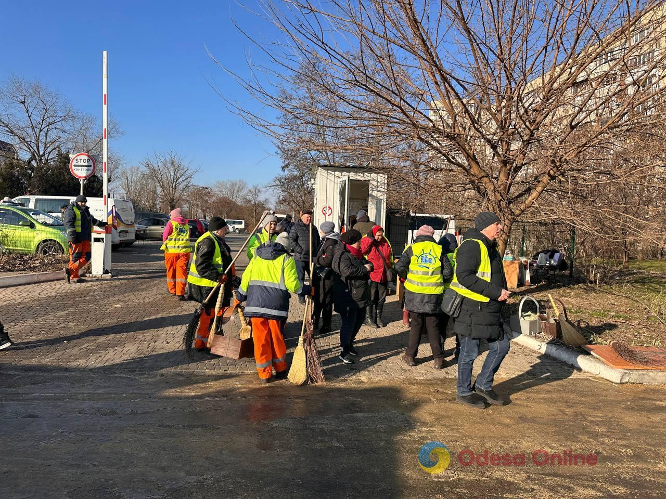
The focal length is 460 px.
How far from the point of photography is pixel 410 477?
321 centimetres

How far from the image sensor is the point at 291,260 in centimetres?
494

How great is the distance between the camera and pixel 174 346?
619 cm

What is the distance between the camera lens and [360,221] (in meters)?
8.74

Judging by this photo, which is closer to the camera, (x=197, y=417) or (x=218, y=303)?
(x=197, y=417)

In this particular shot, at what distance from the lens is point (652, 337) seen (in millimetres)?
6984

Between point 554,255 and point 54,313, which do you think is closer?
point 54,313

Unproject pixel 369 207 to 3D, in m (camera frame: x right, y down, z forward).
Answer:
(1.02, -1.19, 12.98)

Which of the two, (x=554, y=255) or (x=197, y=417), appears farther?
(x=554, y=255)

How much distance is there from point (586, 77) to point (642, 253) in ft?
38.4

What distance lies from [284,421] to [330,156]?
21.2 feet

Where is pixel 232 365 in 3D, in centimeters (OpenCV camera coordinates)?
(-121, 141, 558)

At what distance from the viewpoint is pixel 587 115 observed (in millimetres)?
6938

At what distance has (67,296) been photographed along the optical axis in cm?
889

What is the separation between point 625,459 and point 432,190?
20.2 ft

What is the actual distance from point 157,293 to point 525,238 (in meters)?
9.55

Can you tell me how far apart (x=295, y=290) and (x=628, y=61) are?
5.81m

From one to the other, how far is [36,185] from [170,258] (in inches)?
1181

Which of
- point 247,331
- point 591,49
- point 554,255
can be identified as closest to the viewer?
point 247,331

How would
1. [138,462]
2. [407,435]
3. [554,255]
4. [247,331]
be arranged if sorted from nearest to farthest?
1. [138,462]
2. [407,435]
3. [247,331]
4. [554,255]

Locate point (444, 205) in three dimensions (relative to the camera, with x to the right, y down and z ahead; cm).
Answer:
(244, -97, 1008)

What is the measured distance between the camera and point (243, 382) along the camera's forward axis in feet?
16.6

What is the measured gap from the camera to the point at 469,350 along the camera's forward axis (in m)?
4.56
